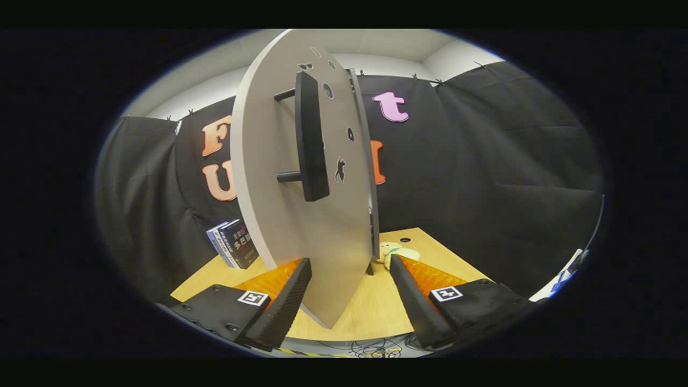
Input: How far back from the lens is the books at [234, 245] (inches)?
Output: 24.1 inches.
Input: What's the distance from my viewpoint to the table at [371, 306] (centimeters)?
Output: 43.6 centimeters.
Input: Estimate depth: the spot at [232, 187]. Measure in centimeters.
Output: 92.9 centimeters.
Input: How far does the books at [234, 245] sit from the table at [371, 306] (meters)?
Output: 0.601 meters.
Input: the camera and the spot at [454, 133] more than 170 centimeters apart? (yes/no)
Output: No.
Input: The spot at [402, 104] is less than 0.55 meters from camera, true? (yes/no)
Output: No.
